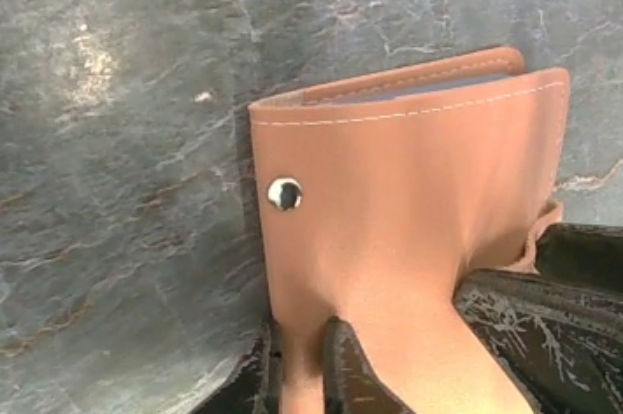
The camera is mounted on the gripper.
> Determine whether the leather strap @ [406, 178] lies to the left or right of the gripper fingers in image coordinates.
Right
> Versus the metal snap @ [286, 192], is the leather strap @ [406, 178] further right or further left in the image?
Right
